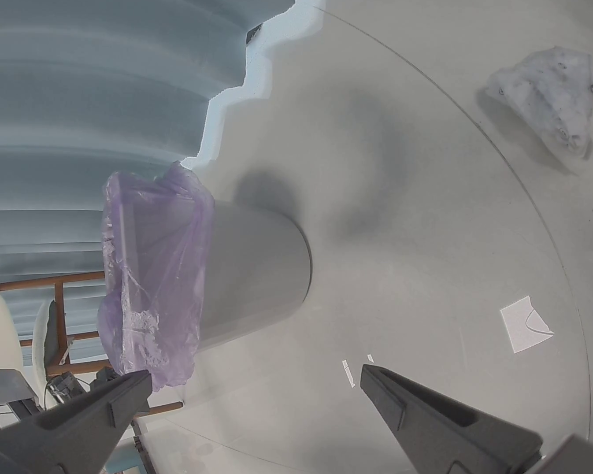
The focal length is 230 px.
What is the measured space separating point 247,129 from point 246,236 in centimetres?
27.6

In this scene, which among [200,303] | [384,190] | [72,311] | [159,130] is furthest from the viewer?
[72,311]

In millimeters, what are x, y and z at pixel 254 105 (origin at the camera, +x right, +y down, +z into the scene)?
(-73, -252, 404)

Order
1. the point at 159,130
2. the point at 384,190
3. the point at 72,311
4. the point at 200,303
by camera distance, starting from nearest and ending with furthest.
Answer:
the point at 200,303 → the point at 384,190 → the point at 159,130 → the point at 72,311

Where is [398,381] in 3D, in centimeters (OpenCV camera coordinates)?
(4.0, 5.2, 7.3)

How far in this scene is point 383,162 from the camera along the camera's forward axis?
0.260m

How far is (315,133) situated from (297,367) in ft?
1.168

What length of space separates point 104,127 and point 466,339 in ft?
2.171

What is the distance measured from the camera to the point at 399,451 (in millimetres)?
214

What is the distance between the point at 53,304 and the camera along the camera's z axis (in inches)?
17.49

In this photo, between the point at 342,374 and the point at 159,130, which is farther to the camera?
the point at 159,130

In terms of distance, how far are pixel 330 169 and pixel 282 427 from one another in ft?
1.478

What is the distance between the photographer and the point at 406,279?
0.239 metres

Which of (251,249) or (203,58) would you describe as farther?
(203,58)

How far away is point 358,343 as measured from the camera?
270mm

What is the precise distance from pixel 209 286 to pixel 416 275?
21.0 cm

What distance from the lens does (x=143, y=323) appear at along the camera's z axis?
0.124 m

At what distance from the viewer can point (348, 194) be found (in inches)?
11.48

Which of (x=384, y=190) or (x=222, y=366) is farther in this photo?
(x=222, y=366)

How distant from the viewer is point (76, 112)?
29.3 cm

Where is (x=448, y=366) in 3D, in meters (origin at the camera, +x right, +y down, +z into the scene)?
(0.166, 0.129, 0.198)

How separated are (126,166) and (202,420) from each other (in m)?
0.820

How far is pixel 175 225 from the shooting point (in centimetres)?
14.0
